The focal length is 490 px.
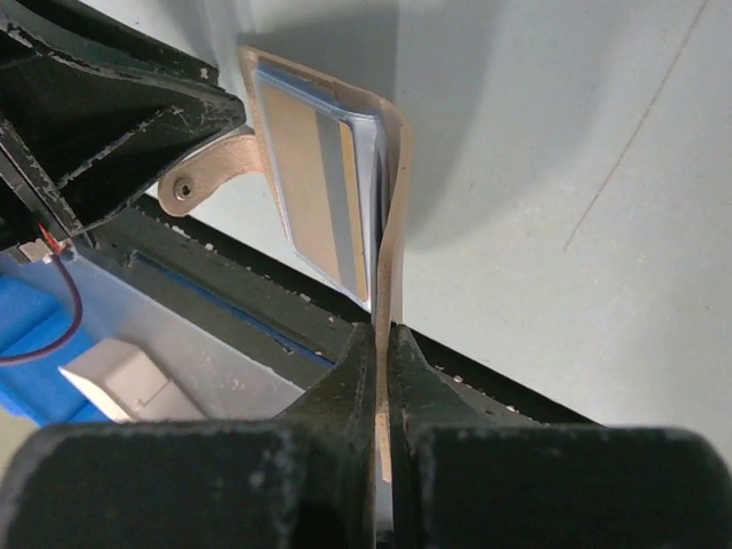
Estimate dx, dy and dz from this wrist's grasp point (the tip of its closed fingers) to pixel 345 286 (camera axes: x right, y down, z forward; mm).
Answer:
(-14, -13, 64)

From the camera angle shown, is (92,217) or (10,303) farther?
(10,303)

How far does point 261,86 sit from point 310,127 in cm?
2.7

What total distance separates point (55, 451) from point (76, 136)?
16.0 cm

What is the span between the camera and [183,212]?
21.7 centimetres

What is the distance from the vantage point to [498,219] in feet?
0.619

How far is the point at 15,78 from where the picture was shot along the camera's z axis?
0.140 m

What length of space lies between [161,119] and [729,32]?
174 mm

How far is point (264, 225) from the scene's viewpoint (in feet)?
0.912

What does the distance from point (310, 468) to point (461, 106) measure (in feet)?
0.506

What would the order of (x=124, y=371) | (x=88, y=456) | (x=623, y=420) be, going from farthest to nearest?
1. (x=124, y=371)
2. (x=623, y=420)
3. (x=88, y=456)

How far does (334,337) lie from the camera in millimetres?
317

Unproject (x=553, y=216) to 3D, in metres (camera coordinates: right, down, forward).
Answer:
(0.067, -0.021, 0.174)

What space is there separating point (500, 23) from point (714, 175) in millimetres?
76

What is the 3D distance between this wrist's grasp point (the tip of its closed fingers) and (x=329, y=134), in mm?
73

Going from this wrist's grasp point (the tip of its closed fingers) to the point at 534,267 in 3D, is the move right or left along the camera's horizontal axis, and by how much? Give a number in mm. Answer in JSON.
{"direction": "right", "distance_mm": 62}

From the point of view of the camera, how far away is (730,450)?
20.1 cm

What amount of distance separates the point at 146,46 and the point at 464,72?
0.397 feet

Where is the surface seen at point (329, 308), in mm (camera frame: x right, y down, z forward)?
(-21, 20, 297)

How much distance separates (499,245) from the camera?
0.645ft

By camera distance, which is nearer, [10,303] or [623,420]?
[623,420]

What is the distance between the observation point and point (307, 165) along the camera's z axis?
0.625ft

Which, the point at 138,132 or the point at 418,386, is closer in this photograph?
the point at 418,386

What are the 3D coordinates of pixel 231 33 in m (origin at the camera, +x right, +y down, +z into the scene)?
(-0.054, -0.097, 0.199)

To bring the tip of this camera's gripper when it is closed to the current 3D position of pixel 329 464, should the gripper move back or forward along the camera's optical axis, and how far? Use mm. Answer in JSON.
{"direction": "back", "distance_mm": 108}

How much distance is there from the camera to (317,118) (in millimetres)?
174

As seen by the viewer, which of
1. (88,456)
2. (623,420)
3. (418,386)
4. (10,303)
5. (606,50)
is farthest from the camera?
(10,303)
